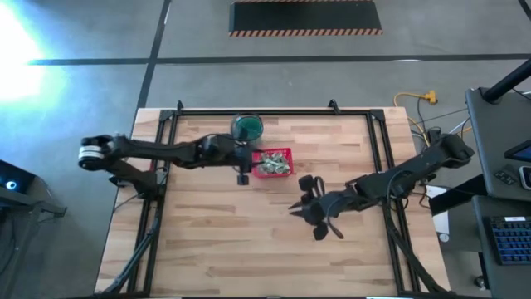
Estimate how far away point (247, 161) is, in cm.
78.3
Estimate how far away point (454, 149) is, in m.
0.68
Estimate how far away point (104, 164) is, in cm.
67.5
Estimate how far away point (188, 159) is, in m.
0.75
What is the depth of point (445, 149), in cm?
69.3
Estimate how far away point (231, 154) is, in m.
0.82
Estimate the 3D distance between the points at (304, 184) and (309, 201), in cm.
5.4
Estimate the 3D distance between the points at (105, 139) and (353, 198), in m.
0.67
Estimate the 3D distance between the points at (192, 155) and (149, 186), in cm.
24.4
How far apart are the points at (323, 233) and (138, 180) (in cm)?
60.4
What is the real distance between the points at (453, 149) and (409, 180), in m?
0.20
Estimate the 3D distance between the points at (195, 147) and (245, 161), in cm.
15.2
